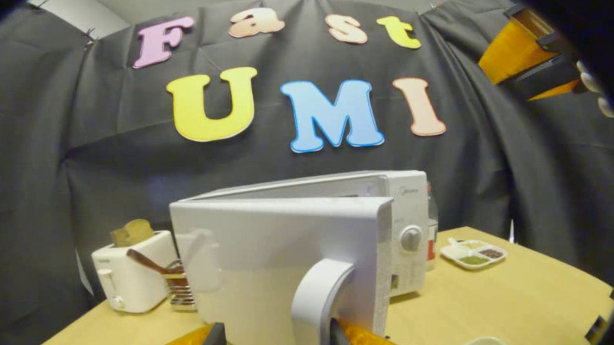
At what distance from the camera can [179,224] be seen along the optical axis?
0.296 metres

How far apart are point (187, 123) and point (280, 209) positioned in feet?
2.618

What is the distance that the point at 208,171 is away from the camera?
79.6 cm

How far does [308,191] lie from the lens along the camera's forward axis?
39.4 centimetres

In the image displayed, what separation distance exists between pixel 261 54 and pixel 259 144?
473 millimetres

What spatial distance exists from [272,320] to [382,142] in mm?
861

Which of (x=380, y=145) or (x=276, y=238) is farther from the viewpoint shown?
(x=380, y=145)

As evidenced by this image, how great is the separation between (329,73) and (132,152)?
0.841 meters

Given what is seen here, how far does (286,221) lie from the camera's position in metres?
0.157

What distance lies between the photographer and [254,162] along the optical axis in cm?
83.8

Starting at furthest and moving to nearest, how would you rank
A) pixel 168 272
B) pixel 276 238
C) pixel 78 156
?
pixel 78 156 → pixel 168 272 → pixel 276 238

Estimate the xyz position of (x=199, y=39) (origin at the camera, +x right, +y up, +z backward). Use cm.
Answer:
(-44.6, 72.7, -89.8)

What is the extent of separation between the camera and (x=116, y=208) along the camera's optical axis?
0.679m

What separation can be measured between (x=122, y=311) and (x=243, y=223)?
0.517 m

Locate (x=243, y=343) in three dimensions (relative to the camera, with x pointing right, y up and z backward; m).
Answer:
(-0.073, -0.242, -0.228)

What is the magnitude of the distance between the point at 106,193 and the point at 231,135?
0.529m

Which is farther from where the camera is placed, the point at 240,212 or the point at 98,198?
the point at 98,198

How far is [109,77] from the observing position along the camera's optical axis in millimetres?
763

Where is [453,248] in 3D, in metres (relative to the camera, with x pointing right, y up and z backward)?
(0.442, -0.223, -0.598)

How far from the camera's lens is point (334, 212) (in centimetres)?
13.4

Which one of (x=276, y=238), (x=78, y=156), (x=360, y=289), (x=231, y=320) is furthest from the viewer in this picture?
(x=78, y=156)

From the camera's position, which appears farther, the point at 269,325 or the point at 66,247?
the point at 66,247

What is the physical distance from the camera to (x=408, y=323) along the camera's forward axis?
1.040ft
